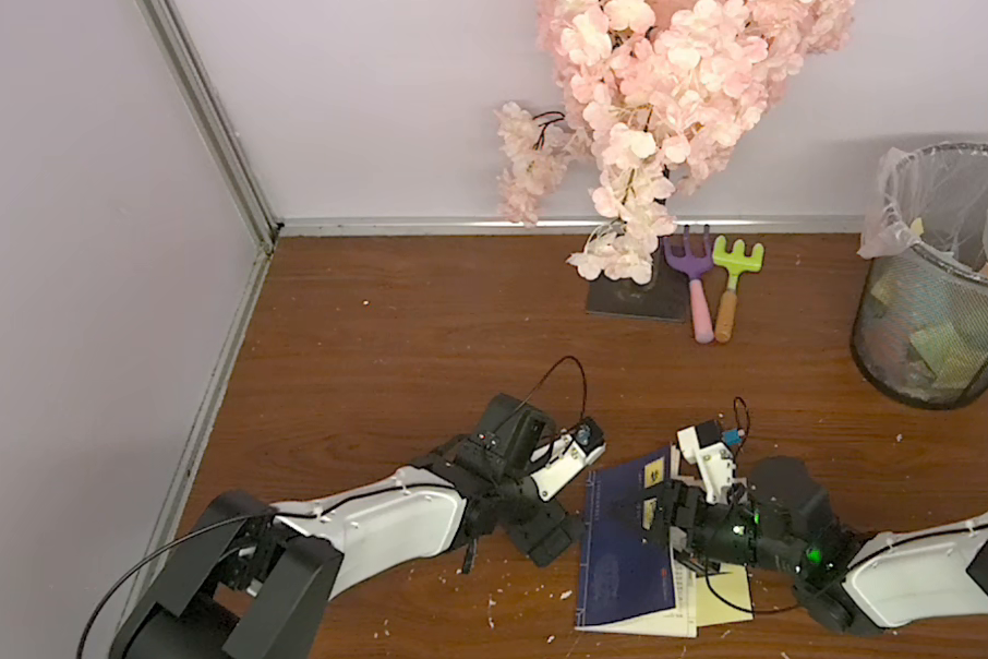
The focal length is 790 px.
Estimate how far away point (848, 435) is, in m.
1.02
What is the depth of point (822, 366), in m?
1.07
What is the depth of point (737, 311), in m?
1.12
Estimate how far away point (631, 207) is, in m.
0.77
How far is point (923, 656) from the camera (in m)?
0.83
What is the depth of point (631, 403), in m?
1.06
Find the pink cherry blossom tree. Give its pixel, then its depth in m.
(653, 24), 0.674 m
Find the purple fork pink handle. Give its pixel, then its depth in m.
(690, 263), 1.184 m
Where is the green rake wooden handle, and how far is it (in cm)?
(735, 260), 118.4 cm
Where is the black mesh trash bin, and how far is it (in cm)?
(972, 251), 103.3 cm
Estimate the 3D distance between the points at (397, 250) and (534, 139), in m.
0.35
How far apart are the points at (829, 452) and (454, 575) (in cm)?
48.0
